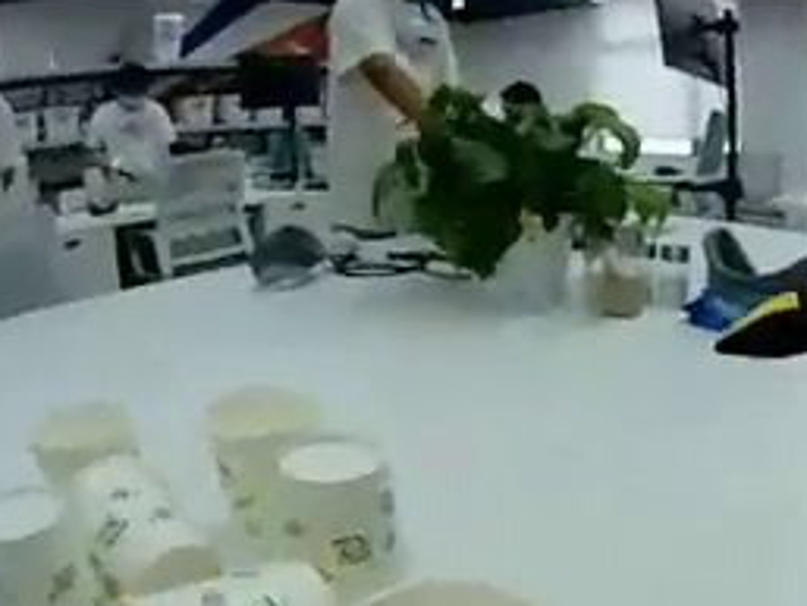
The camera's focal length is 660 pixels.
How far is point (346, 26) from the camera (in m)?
1.509
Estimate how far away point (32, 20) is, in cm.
413.7
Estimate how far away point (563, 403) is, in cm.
58.5
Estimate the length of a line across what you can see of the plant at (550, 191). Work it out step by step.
True span ≈ 40.0 cm
Edges: (380, 172), (667, 204)
Span in pixels = √((667 − 380)² + (204 − 172)²) = 289 px
